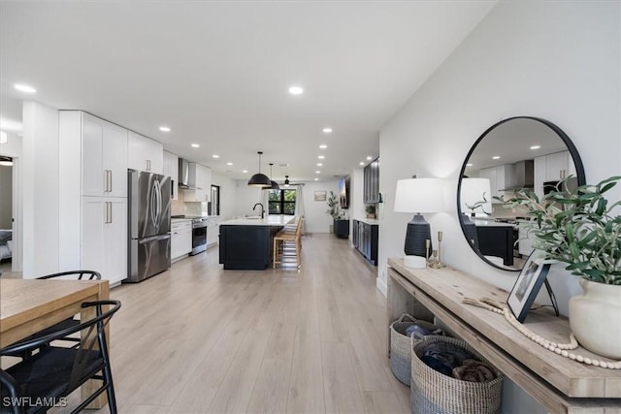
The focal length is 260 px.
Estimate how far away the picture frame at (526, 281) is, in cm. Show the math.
Endpoints: (544, 253), (513, 315)
True size ~ 27.3 cm
Size in pixels = sqrt((544 - 513)**2 + (315 - 253)**2) = 69 px
Depth = focal length * true size / size in pixels = 260 * 27.3 / 69 = 102.9 cm
